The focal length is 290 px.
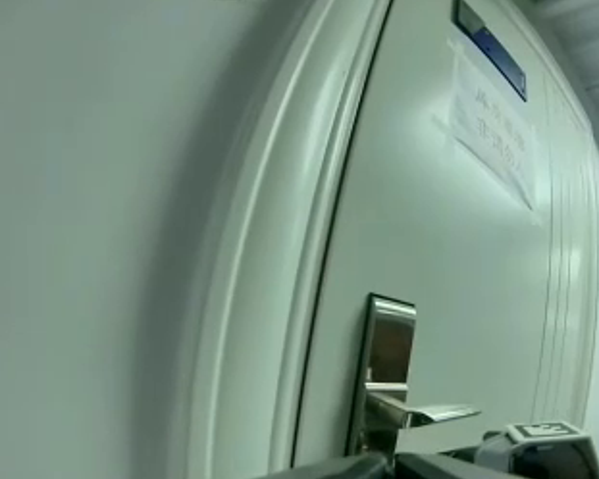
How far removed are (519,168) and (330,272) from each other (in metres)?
0.50

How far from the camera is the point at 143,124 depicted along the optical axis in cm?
26.1

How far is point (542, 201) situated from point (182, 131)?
70.5 centimetres

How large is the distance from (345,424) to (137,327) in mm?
224

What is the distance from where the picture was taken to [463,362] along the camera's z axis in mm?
353

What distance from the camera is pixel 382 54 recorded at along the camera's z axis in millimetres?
390

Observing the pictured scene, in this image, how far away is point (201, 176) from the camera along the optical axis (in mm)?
269

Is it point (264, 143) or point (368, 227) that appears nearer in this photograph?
point (264, 143)

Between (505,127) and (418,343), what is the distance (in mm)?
494

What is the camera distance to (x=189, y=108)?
10.96 inches

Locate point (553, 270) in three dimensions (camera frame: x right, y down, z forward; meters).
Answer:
(0.597, 0.042, 0.524)

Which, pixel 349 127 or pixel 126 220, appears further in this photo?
pixel 349 127

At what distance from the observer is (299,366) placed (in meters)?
0.27

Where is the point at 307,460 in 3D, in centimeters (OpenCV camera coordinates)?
(-0.5, 22.4, 24.7)

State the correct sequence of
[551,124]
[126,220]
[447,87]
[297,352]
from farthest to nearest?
[551,124]
[447,87]
[297,352]
[126,220]

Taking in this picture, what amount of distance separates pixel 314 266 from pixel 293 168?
0.10 meters

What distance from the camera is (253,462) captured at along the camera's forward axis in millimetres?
222

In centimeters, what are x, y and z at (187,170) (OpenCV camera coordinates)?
(-9.8, -6.2, 26.7)

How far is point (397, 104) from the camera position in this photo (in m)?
0.38

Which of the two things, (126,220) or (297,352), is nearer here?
(126,220)

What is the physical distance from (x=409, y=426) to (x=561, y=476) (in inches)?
6.01

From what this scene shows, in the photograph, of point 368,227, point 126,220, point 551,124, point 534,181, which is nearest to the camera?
point 126,220

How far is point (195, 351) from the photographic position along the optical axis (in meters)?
0.23
